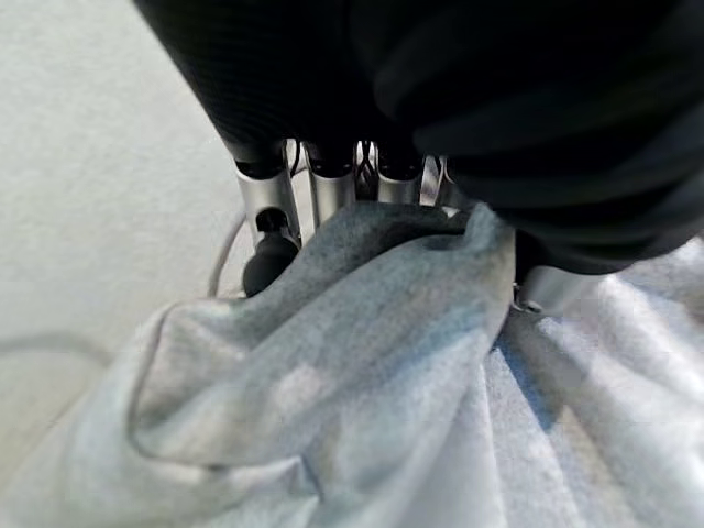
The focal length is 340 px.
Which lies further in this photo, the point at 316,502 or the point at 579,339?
the point at 579,339

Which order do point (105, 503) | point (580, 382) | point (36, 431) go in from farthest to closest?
point (36, 431), point (580, 382), point (105, 503)

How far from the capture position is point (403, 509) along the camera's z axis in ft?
0.310

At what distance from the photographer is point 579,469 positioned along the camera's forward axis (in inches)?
4.15

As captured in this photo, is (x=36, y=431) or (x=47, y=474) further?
(x=36, y=431)

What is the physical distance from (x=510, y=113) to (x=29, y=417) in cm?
21.8

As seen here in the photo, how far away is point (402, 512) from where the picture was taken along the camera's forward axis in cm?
9.4

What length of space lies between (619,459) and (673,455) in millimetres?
14

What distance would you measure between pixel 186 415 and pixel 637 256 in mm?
114

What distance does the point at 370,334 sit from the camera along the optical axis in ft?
0.315

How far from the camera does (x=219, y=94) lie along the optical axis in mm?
68

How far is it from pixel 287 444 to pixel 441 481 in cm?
4.4

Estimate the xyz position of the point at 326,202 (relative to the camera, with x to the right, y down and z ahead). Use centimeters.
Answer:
(-1.2, -2.9, 12.5)

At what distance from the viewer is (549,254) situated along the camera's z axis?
93mm

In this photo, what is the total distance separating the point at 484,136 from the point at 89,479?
131 millimetres

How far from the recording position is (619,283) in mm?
132

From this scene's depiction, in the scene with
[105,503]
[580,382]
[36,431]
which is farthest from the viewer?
[36,431]

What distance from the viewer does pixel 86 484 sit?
0.320 feet

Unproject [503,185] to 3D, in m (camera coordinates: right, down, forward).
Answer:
(0.026, -0.018, 0.063)

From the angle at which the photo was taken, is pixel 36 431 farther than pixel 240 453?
Yes

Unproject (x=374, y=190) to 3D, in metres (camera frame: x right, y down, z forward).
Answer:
(0.006, -0.037, 0.136)

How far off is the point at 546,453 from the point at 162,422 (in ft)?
0.379

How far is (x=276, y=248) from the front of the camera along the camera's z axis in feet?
0.405
